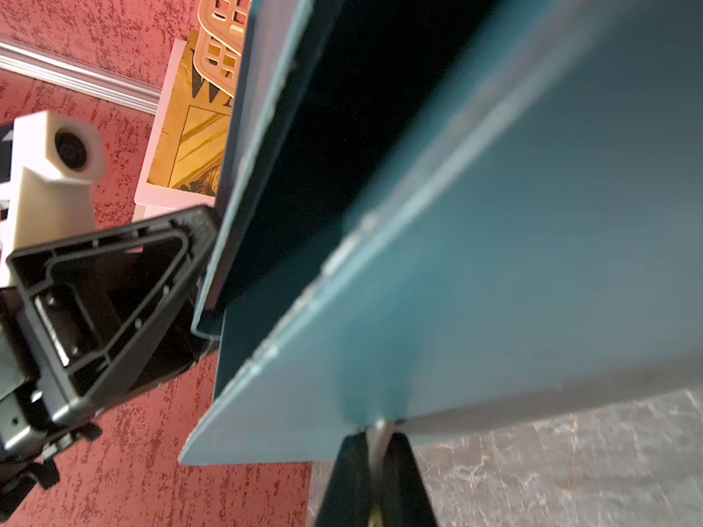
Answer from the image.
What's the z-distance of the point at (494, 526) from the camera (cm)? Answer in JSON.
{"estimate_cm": 29.7}

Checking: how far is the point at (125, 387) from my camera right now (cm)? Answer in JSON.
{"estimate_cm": 16.6}

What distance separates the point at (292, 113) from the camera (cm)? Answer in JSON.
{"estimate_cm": 7.3}

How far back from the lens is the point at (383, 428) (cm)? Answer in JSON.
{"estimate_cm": 9.4}

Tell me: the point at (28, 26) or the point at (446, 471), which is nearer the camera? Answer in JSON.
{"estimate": "point at (446, 471)"}

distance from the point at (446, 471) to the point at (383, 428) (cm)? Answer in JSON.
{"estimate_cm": 29.9}

